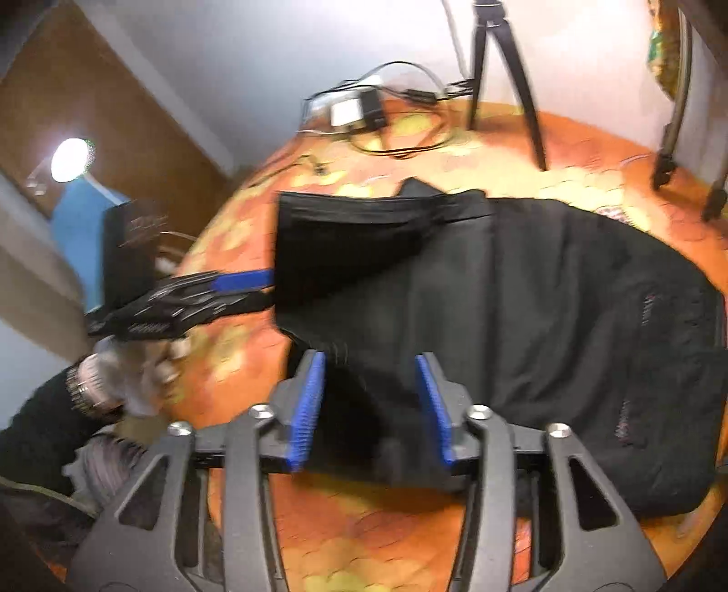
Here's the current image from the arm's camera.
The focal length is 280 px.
The point at 532,375 sits 0.164 m from the camera.
Relative to the camera, the point at 179,396 sits at a depth of 0.312 m.
The point at 449,87 sits 0.345 m from the camera.
The distance of the point at 179,396 from the point at 342,64 is about 0.638 m.
The distance from the camera to the point at 518,384 is 0.163 m.
